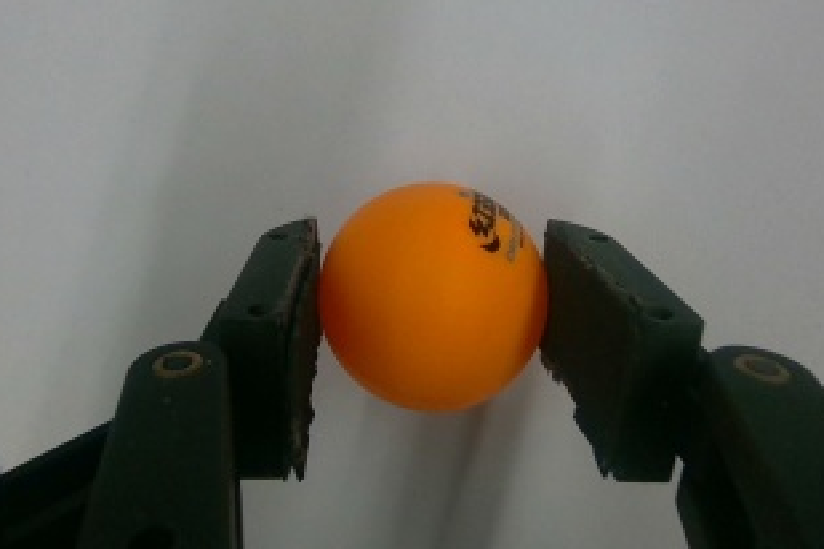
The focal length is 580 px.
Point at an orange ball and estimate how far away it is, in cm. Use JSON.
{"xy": [433, 275], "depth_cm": 7.9}
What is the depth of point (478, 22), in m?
0.153
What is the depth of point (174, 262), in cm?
16.0
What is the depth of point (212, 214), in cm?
16.0
